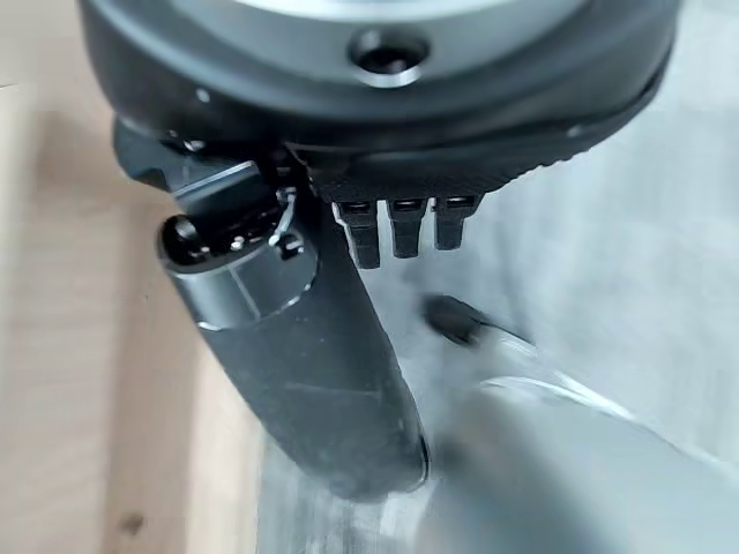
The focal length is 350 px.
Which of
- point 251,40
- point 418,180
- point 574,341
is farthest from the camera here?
point 574,341

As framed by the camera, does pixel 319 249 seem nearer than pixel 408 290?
Yes

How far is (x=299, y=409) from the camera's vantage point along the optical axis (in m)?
0.108

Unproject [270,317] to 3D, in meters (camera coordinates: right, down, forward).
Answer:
(-0.022, 0.007, 0.079)

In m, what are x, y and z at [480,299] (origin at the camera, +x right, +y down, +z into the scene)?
(0.175, 0.016, 0.541)

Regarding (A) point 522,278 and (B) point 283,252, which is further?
(A) point 522,278

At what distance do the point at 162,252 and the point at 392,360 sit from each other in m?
0.072

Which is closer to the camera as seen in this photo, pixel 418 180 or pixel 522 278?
pixel 418 180

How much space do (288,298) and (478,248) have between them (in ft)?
1.673

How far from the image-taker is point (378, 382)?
10.0 cm

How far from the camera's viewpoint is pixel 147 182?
0.064m

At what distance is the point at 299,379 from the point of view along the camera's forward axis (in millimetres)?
96

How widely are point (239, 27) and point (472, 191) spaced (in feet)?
0.154

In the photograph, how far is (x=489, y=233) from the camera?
1.781ft

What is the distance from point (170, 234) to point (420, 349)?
1.698 feet

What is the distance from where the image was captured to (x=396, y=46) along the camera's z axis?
39mm

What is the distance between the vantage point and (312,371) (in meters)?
0.093

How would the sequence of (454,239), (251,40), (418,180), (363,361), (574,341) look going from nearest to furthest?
(251,40) → (418,180) → (363,361) → (454,239) → (574,341)

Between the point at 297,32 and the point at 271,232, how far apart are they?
0.112 feet

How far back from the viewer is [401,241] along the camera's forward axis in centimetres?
14.7

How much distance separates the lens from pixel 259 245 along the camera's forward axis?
0.217 ft

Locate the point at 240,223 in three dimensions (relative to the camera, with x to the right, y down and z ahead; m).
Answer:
(-0.025, -0.013, 0.067)
